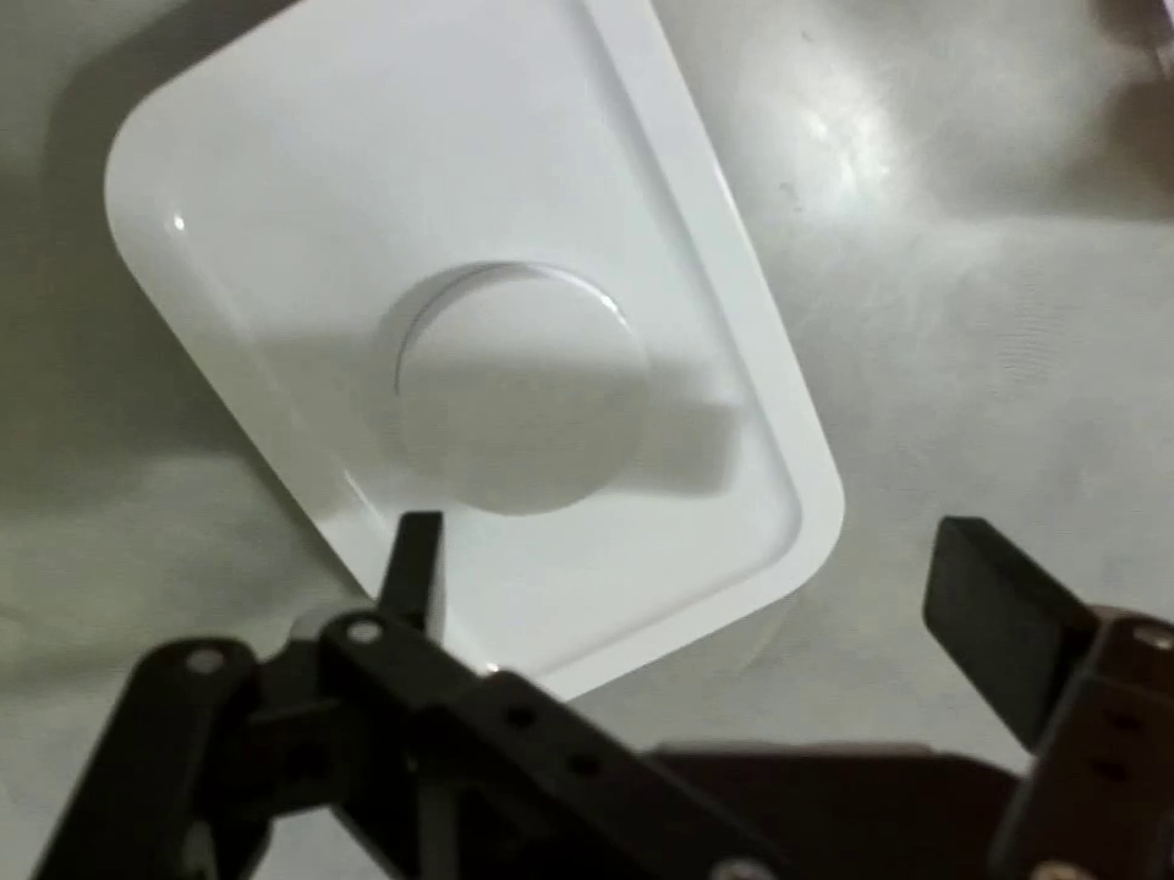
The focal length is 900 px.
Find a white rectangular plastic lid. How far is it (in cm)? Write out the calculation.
Pixel: (431, 236)
Opposite edges: (252, 439), (733, 206)
Size in the image = sqrt((733 - 252)^2 + (439 - 206)^2) = 534 px
Actual size: about 10.7 cm
Depth = focal length * actual size / size in the image = 900 * 10.7 / 534 = 18.0 cm
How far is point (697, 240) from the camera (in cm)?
17.6
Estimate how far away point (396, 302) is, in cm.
17.6
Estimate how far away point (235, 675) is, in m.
0.104
